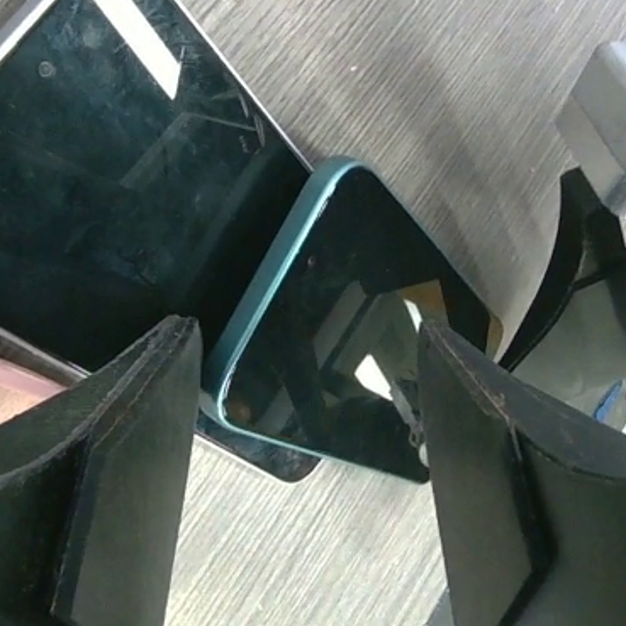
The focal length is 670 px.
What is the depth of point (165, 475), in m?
0.111
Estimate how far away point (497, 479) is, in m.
0.082
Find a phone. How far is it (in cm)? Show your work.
Pixel: (311, 370)
Endpoints: (301, 448), (424, 231)
Span in the image = sqrt((424 - 301)^2 + (448 - 231)^2) = 249 px
True span ≈ 7.0 cm
Distance = focal length * true span / span in the image = 670 * 7.0 / 249 = 18.8 cm
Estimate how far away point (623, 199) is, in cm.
13.5
